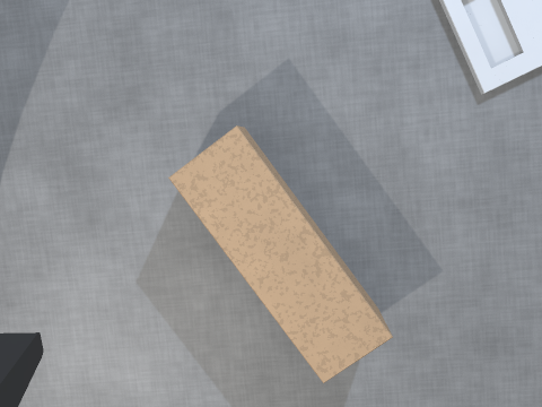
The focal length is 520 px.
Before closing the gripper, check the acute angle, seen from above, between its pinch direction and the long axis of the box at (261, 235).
54 deg
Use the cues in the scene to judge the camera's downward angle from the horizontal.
83 deg
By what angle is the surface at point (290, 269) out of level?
0 deg
